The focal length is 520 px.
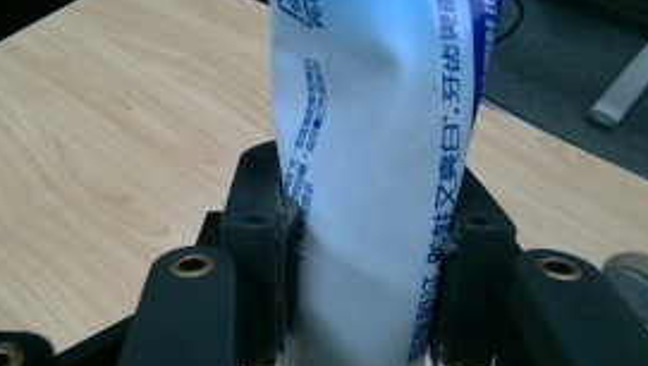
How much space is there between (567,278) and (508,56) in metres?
1.503

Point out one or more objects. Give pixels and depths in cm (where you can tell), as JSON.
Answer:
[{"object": "blue-and-white toothpaste tube", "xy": [383, 96], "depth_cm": 7.0}, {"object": "round grey cable cap", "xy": [644, 288]}]

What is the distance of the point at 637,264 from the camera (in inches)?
12.96

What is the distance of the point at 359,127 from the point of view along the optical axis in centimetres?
7.2

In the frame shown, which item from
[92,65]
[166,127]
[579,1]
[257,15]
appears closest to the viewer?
[166,127]

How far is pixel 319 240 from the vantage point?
0.079 metres

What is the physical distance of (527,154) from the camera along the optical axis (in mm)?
383

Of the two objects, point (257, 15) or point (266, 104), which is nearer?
point (266, 104)

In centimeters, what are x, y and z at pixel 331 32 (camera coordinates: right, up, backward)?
(0.1, 2.1, -7.1)

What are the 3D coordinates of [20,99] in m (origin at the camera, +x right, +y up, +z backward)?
(-0.255, 0.070, -0.423)

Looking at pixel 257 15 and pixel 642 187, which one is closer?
pixel 642 187

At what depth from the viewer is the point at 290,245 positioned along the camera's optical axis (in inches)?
3.24

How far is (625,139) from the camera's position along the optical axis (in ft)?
4.111

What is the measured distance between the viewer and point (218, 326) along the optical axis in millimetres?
62

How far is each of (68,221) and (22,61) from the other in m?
0.198

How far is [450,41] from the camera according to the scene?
0.222ft

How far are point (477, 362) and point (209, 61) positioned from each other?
410 millimetres

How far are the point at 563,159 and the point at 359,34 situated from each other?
0.353m
